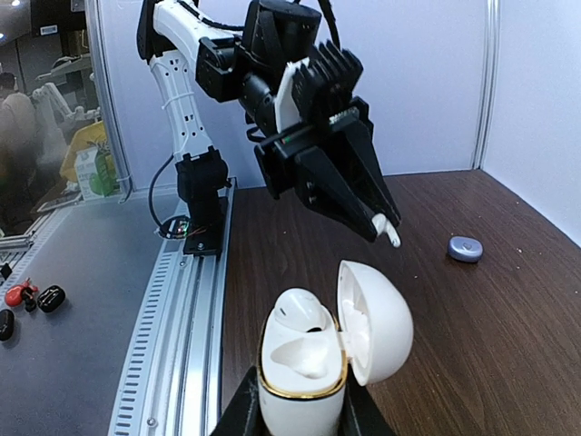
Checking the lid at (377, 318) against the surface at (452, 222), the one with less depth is the lid at (377, 318).
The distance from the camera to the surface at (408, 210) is 610 mm.
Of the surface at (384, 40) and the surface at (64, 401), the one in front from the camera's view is the surface at (64, 401).
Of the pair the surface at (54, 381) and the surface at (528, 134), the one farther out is the surface at (528, 134).
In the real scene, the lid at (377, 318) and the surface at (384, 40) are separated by 749 mm, point to point.
